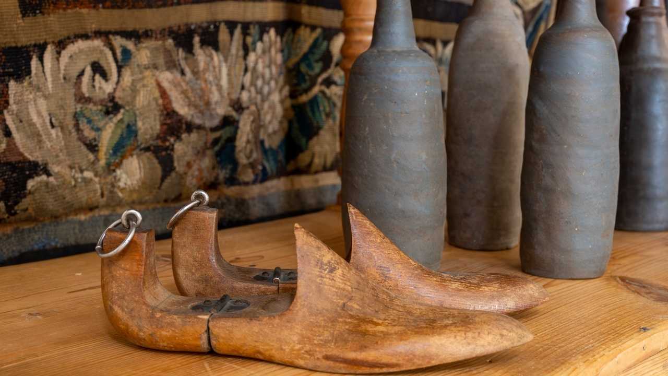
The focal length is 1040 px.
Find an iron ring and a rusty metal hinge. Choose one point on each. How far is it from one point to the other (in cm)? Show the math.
Iron ring: at (120, 245), depth ≈ 60.3 cm
Rusty metal hinge: at (221, 305), depth ≈ 62.1 cm
Offset in the image plane ≈ 6.7 cm
Depth offset = 62.1 − 60.3 = 1.8 cm
Distance = √(offset in the image plane² + depth offset²) = √(6.7² + 1.8²) = 6.9 cm
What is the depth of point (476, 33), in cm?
84.4
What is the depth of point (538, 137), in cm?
76.1
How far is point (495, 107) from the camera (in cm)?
84.8
